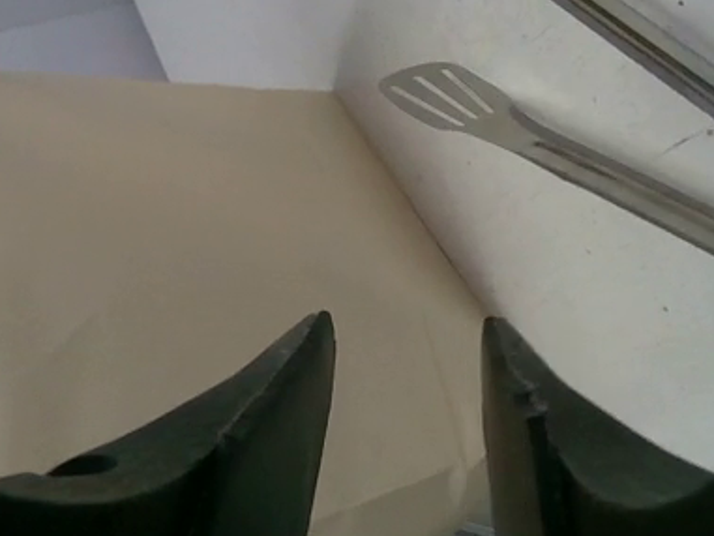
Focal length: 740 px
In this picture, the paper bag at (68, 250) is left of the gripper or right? Left
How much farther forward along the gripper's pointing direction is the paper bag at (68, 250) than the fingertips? 10.9 cm
